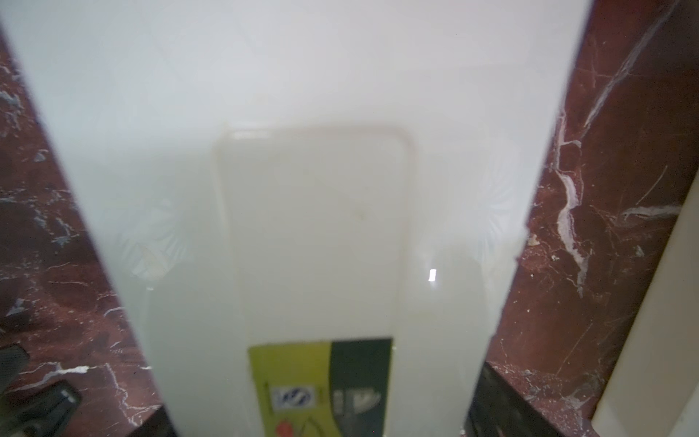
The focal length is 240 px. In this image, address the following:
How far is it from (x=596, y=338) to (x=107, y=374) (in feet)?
1.412

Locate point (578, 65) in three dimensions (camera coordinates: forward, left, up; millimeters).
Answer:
(166, -159, 95)

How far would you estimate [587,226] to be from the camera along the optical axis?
0.664 feet

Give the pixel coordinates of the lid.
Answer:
[321, 227]

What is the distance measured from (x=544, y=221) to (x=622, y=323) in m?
0.148

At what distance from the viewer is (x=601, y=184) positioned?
0.193m

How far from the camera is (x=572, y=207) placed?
7.71 inches

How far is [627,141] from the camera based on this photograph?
186 mm

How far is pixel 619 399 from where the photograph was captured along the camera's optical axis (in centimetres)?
24.3

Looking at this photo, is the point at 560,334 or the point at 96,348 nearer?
the point at 96,348

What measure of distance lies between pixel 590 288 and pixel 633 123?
0.131m

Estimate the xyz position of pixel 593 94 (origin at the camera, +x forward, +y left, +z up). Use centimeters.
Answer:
(17.3, -17.6, 8.0)

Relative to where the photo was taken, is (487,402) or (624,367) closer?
(487,402)

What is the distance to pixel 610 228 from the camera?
0.674 ft

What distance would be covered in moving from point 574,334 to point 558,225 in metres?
0.114

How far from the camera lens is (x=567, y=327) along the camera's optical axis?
0.756 feet

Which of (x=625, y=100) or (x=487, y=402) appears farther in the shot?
(x=625, y=100)

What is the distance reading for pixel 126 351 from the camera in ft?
0.607
